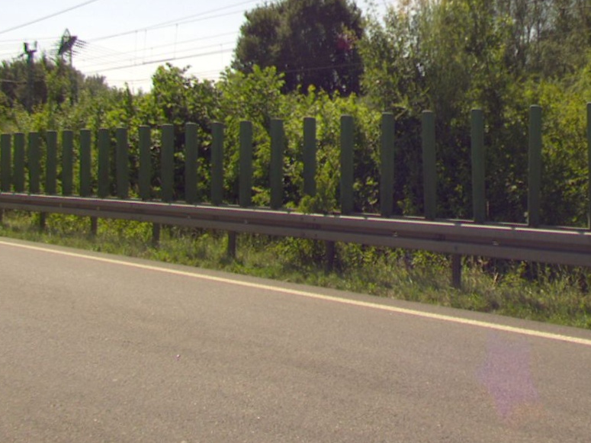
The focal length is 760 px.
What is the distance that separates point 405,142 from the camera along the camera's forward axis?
38.8 ft

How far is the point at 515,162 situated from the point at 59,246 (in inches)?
287

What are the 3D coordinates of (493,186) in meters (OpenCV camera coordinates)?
(2.87, -0.48, 10.76)

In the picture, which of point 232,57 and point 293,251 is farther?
point 232,57

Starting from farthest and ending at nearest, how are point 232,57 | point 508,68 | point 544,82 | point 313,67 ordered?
point 232,57 → point 313,67 → point 508,68 → point 544,82

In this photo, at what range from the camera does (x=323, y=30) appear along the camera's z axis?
2227 inches

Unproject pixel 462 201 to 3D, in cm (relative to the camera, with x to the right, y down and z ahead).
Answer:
(245, -28, 1096)

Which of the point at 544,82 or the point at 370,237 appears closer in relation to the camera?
the point at 370,237

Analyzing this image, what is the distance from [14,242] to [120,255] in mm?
3033

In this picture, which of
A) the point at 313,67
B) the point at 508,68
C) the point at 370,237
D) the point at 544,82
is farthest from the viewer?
the point at 313,67

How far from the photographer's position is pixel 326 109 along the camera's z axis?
1382 cm

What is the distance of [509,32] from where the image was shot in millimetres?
11349

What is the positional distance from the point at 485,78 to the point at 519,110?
151 centimetres

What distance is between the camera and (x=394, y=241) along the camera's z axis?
27.7 ft

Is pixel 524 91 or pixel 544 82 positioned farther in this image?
pixel 524 91

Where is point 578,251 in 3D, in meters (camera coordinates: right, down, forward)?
(2.62, 0.28, 6.87)

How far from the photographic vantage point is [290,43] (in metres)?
56.1

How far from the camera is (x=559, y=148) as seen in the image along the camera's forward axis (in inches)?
397

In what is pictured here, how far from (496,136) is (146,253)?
551 centimetres

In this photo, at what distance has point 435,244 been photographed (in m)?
8.04

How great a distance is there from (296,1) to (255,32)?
13.2 ft

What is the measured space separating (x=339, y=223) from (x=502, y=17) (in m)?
4.81

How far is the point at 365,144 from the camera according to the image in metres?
12.8
